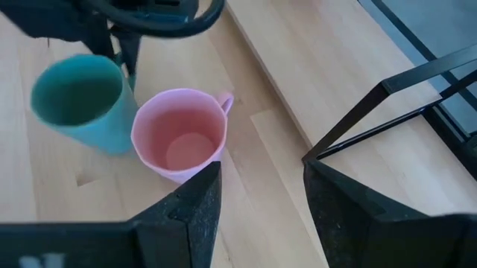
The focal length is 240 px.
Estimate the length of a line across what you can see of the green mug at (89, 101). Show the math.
True size ≈ 8.4 cm
Edges: (72, 137), (110, 59)
Apparent size = √((110 − 72)² + (137 − 59)²) = 87 px
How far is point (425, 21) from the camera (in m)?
1.52
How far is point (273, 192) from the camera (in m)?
0.30
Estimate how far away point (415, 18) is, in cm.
153.0
